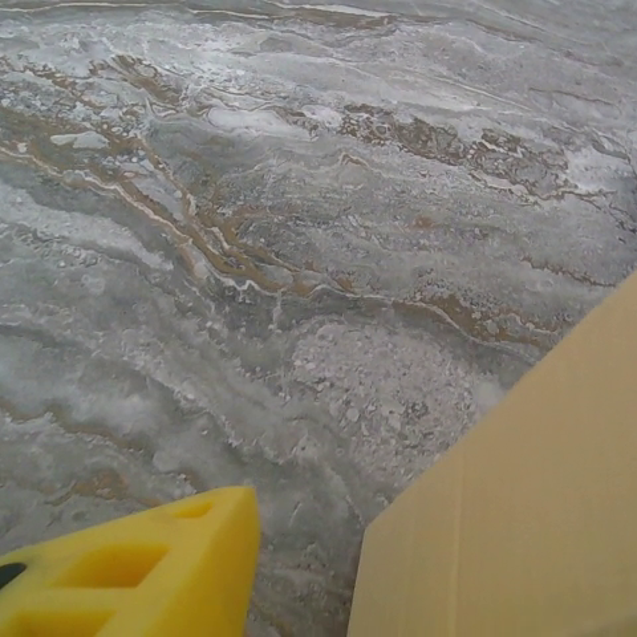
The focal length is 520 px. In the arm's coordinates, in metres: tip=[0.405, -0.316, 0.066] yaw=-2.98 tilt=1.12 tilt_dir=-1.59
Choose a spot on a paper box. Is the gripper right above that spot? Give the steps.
Paper box: pixel (617, 500)
Spot straight below the gripper: (323, 564)
Offset right in the image ≈ 0.010 m
Offset up in the image ≈ -0.010 m, ignoring height (the point only appears above the landing spot because of the viewpoint)
Image right, in the arm's axes = (cos(yaw), sin(yaw)) = (cos(-2.98), sin(-2.98)) = (-0.987, -0.161)
Image up, in the arm's axes = (-sin(yaw), cos(yaw)) = (0.161, -0.987)
Move = offset right × image right + offset up × image up = 0.010 × (-0.987, -0.161) + (-0.010) × (0.161, -0.987) = (-0.011, 0.008) m
Goal = tip + move = (0.405, -0.316) + (-0.011, 0.008) = (0.394, -0.308) m
Length of the move = √((-0.011)² + 0.008²) = 0.014 m
Lined up (within 0.02 m)? 0.014 < 0.02, so yes
